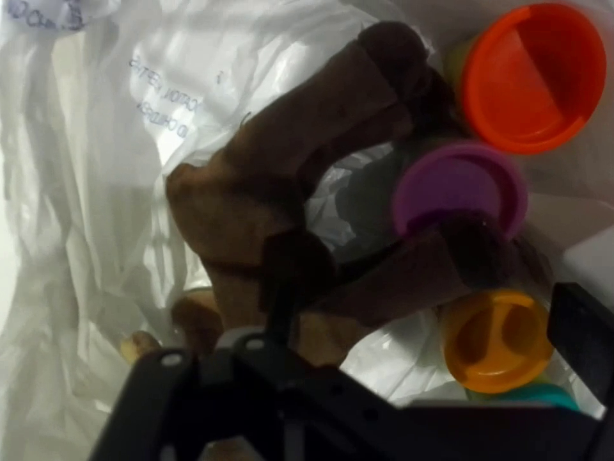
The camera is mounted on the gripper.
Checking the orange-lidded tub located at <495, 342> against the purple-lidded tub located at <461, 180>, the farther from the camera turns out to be the orange-lidded tub.
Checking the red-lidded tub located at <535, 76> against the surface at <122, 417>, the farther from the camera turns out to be the red-lidded tub located at <535, 76>.
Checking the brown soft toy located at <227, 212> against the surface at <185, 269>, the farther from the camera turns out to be the surface at <185, 269>.
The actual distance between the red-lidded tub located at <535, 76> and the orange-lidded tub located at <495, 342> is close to 11.4 cm.
